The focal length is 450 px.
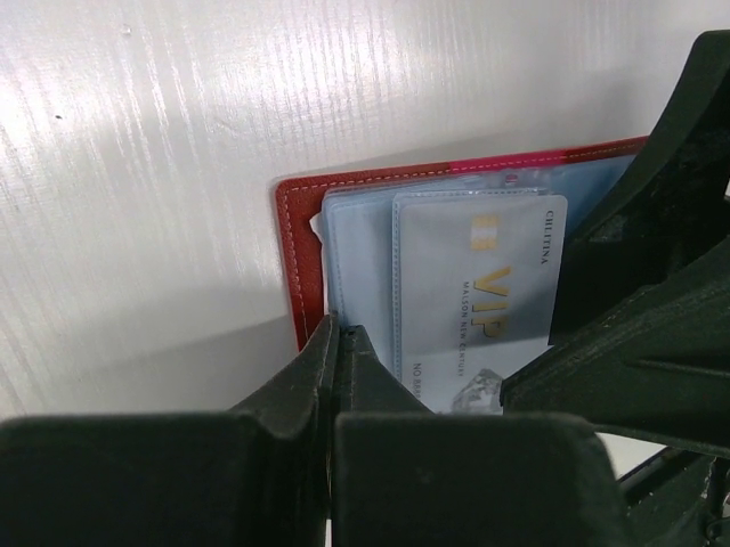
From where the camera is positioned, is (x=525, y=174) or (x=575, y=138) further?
(x=575, y=138)

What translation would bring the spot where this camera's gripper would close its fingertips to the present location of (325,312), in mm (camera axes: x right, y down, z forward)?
(-8, -7, 2)

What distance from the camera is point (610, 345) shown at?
0.370 ft

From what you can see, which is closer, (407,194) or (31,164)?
(31,164)

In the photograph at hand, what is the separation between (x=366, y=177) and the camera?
14.7 centimetres

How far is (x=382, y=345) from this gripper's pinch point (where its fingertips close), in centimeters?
1.4

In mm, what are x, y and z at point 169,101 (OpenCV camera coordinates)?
(-54, -48, 120)

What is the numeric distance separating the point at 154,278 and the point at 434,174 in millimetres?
94

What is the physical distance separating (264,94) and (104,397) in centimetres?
10.0

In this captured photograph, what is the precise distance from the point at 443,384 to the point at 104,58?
14.4cm

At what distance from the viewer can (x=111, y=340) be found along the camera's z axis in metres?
0.126

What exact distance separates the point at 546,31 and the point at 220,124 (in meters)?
0.128

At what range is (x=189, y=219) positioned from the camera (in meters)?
0.128

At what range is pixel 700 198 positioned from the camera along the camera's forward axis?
0.139 metres

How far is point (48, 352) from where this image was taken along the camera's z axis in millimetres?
120

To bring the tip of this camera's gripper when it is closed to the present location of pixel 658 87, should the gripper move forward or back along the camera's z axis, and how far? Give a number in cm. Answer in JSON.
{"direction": "forward", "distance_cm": 5.4}

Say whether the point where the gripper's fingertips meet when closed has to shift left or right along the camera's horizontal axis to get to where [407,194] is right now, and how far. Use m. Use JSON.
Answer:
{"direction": "right", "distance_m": 0.019}

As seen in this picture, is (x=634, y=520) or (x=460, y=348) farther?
(x=634, y=520)

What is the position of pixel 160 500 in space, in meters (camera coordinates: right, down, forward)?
(-0.014, 0.015, 0.030)

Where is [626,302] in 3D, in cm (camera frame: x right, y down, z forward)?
(6.8, 0.6, 11.6)

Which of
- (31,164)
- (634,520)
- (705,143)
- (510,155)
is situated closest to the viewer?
(31,164)

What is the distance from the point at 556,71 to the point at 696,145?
0.064m

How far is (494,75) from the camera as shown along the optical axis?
6.40 inches

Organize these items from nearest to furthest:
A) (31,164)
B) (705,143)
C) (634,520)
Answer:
1. (31,164)
2. (705,143)
3. (634,520)

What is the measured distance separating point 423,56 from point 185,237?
0.319 ft

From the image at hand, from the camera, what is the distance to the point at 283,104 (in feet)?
0.435

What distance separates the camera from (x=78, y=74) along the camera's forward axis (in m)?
0.110
